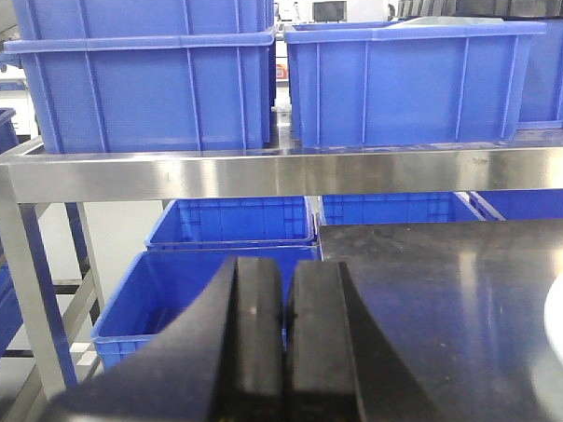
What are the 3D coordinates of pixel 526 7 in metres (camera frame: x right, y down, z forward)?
(0.354, -0.295, 0.662)

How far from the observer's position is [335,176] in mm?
625

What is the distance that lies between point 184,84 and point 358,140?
264 mm

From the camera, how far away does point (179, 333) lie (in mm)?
83

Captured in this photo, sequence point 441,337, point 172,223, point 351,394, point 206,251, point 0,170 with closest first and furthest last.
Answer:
point 351,394, point 441,337, point 0,170, point 206,251, point 172,223

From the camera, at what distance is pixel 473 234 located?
606 mm

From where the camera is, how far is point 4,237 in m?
0.651

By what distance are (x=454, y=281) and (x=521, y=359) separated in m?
0.120

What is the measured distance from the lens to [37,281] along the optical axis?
0.686m

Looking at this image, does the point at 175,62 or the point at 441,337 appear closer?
the point at 441,337

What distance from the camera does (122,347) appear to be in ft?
2.702

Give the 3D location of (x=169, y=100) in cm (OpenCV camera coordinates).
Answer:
(-16.0, -15.8, 64.7)

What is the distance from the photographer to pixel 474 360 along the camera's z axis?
1.307ft

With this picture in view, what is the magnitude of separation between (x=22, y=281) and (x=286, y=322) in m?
0.706

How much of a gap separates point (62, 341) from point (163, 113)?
43.1 centimetres

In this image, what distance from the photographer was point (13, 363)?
1.314 metres

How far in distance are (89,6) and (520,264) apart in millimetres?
622

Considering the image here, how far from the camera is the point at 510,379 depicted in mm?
377

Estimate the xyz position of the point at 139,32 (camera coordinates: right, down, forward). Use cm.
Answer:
(-19.2, -24.2, 61.0)

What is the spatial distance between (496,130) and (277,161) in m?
0.326

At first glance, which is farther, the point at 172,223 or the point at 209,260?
the point at 172,223

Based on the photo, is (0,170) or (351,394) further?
(0,170)

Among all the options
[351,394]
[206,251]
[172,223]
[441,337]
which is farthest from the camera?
[172,223]
